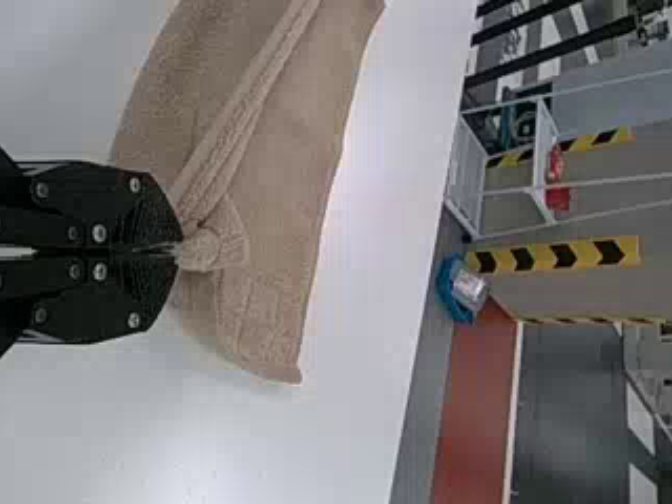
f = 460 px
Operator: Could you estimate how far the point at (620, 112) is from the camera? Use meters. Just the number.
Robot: 2.28
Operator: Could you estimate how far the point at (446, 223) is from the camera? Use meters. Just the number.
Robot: 2.36
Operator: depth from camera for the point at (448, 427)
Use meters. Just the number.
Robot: 2.18
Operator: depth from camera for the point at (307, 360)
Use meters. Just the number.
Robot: 0.38
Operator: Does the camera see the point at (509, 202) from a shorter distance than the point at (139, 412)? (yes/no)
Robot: No.
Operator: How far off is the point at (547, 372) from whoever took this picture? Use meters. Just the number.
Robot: 3.41
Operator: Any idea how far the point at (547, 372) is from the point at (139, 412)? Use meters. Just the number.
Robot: 3.65
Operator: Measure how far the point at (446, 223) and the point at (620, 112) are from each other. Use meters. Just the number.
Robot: 1.02
